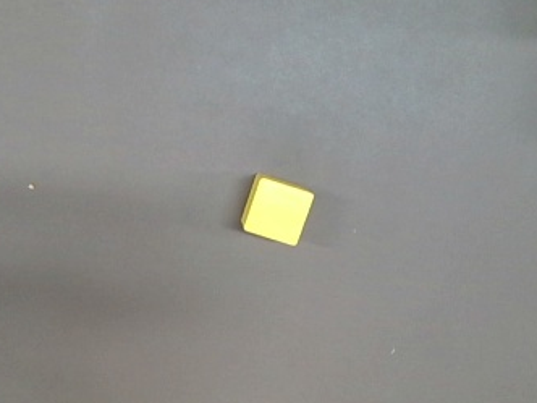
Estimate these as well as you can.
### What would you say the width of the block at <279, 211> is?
5.5 centimeters

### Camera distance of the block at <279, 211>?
54.8 centimeters

